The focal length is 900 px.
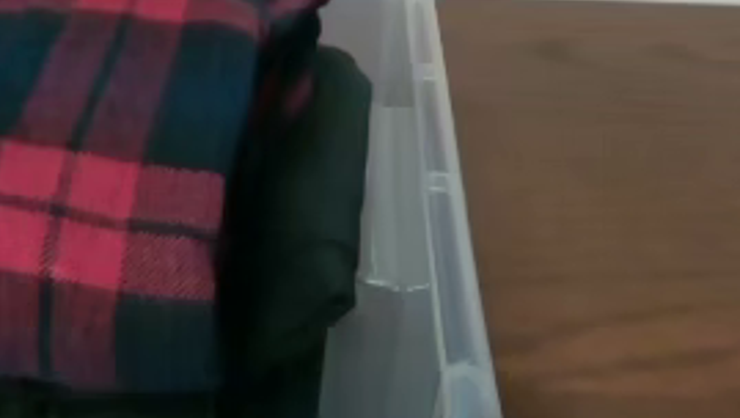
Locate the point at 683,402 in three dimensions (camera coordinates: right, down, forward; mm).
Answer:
(112, 68, 333)

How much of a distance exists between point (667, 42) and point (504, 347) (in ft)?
0.979

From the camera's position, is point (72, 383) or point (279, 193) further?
point (279, 193)

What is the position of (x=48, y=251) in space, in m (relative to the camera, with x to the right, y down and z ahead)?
(-0.063, 0.008, 0.174)

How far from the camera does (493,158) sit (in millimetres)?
456

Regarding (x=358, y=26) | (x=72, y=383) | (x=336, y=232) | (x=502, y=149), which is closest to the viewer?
(x=72, y=383)

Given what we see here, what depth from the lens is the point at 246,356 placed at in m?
0.193

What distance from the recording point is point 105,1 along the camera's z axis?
21.7cm

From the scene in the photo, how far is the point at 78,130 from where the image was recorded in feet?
0.610

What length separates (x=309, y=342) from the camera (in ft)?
0.653

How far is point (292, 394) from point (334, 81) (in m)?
0.111

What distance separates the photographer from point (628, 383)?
13.39 inches

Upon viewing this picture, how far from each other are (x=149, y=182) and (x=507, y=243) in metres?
0.248

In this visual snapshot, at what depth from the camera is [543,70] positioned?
533mm

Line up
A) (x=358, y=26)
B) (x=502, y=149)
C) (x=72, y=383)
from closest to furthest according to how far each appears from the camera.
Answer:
(x=72, y=383), (x=358, y=26), (x=502, y=149)

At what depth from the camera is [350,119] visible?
0.857 feet

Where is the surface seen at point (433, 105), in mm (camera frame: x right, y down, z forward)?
(15, -26, 219)

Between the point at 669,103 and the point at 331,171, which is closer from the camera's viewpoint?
the point at 331,171

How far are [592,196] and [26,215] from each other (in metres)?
0.310

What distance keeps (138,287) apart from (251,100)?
0.168 feet

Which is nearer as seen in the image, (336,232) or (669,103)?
(336,232)

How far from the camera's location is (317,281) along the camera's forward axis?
198 millimetres

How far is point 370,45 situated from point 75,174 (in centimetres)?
19.4
